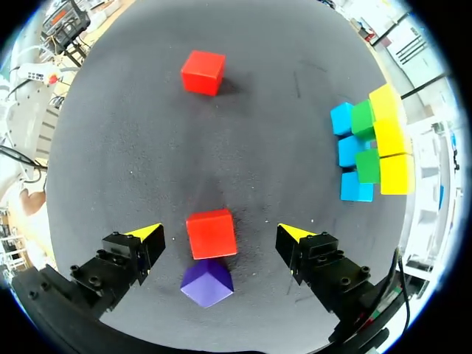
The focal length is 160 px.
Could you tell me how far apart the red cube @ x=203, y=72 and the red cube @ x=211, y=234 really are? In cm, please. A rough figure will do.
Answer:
12
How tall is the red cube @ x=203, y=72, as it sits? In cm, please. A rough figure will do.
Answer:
3
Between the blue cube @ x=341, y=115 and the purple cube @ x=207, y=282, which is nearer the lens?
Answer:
purple cube
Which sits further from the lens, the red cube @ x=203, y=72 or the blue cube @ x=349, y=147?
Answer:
blue cube
